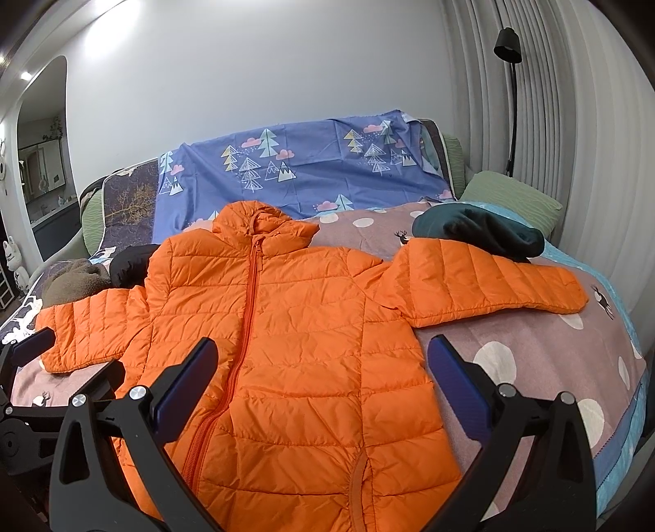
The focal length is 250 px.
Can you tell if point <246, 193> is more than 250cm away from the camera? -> no
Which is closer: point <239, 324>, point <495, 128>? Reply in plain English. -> Point <239, 324> is closer.
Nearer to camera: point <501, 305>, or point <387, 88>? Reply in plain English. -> It's point <501, 305>.
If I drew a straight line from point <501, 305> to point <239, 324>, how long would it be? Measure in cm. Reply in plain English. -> Estimated: 37.3cm.
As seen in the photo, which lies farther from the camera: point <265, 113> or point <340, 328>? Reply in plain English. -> Probably point <265, 113>.
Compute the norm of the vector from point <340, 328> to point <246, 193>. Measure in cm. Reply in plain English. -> Close to 95.5cm.
